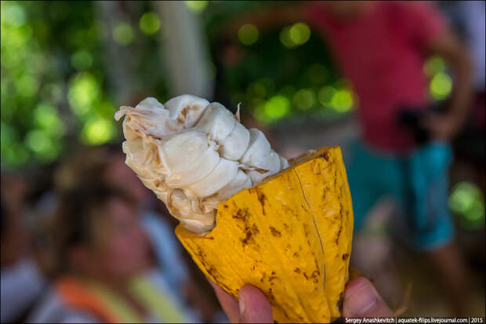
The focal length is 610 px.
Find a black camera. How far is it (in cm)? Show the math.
Location: (417, 118)
Edge pixels: (408, 129), (444, 102)
Apparent size = √((444 − 408)² + (129 − 102)²) = 45 px
Real size ≈ 14.0 cm
Distance = focal length × real size / apparent size = 610 × 14.0 / 45 = 189.8 cm
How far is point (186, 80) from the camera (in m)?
2.456
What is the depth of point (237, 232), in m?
1.055
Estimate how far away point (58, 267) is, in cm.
190.7
